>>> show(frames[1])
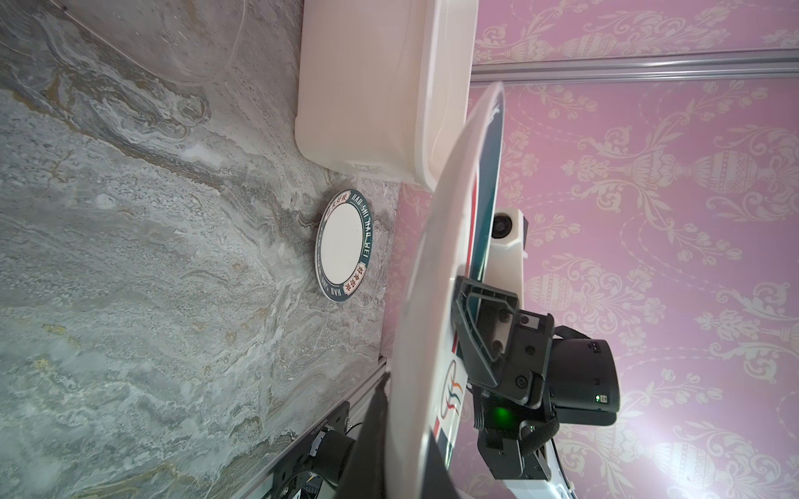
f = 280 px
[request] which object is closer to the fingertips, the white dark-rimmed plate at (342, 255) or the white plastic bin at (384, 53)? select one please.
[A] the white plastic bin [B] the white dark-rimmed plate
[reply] A
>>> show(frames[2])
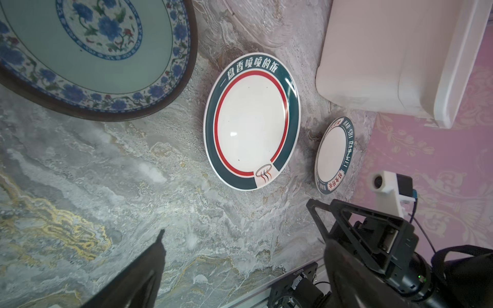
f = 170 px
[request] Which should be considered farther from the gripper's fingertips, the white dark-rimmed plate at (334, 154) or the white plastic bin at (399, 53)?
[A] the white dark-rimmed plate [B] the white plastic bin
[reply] A
